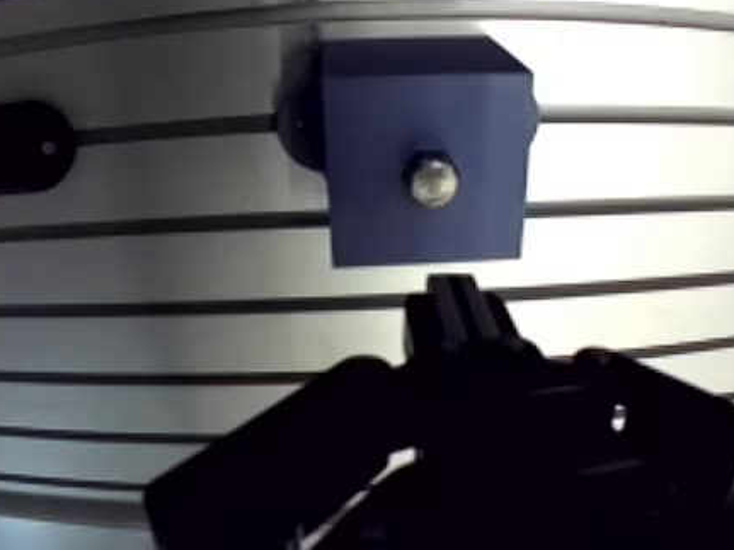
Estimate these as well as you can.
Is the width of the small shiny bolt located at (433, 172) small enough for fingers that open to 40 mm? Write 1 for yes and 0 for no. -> 1
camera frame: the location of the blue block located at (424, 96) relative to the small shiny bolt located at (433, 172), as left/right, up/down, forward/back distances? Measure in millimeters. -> 3 to the left, then 26 up, then 6 back
